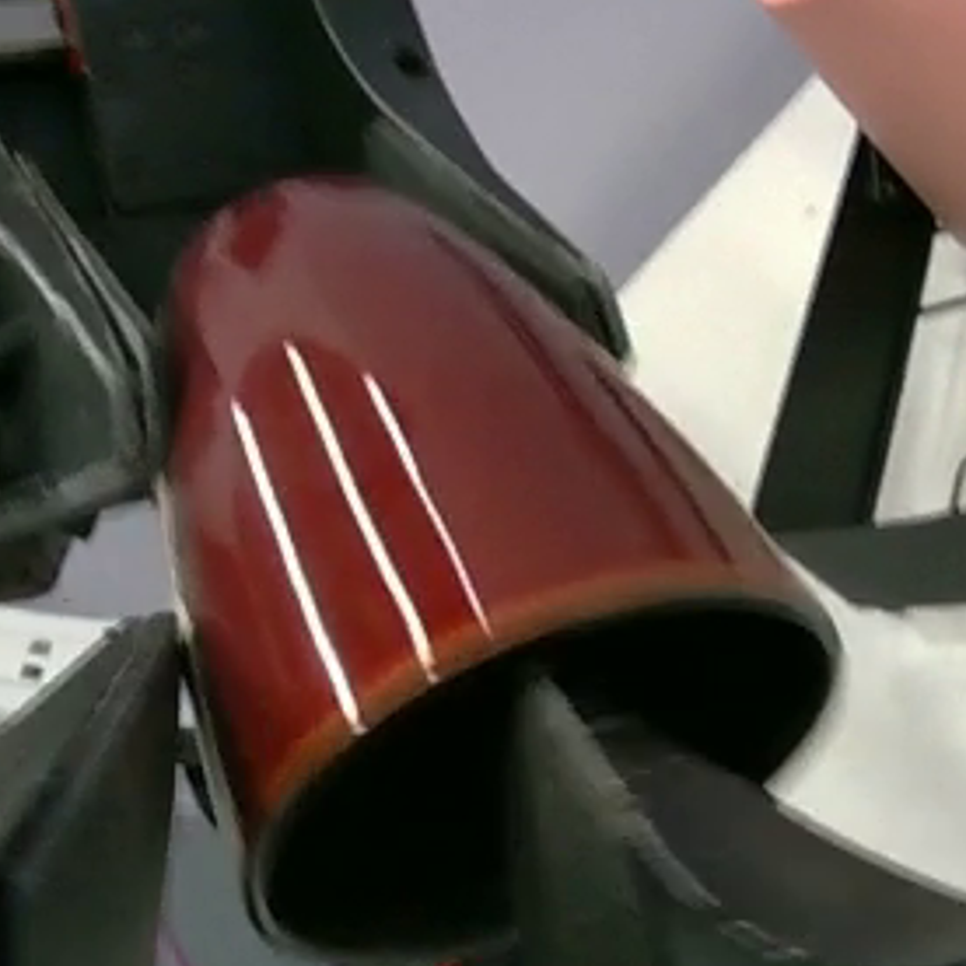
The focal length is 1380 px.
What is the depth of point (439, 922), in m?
0.147
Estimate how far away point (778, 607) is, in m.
0.124
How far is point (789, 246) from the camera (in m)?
0.631
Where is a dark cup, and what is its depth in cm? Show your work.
Location: (428, 498)
Opposite edges: (198, 673), (645, 403)
Apparent size = sqrt((645 - 198)^2 + (673 - 403)^2) = 522 px
True size ≈ 5.3 cm
Distance = focal length * true size / apparent size = 1380 * 5.3 / 522 = 14.0 cm
